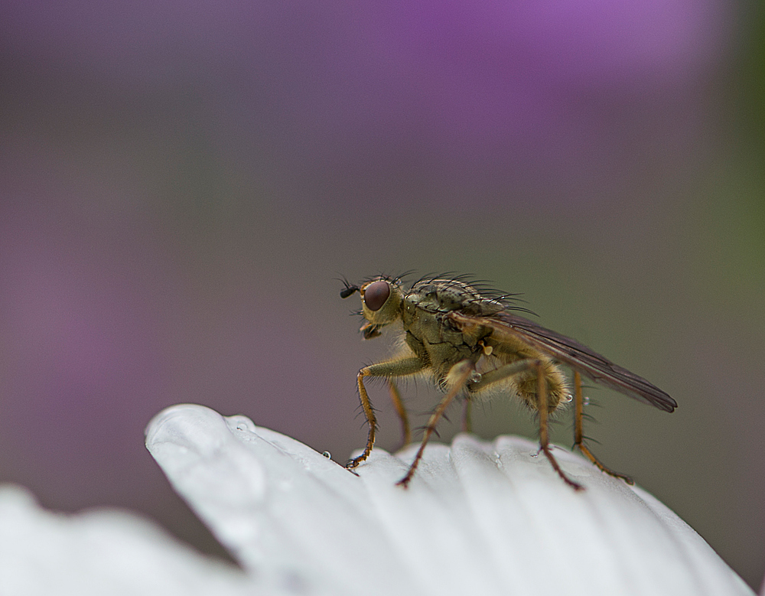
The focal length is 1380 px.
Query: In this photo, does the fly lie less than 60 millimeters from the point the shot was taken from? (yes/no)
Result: yes
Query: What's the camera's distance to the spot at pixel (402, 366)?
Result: Approximately 42 millimeters.
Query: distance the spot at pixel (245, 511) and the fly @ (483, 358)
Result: 15 millimeters or so.
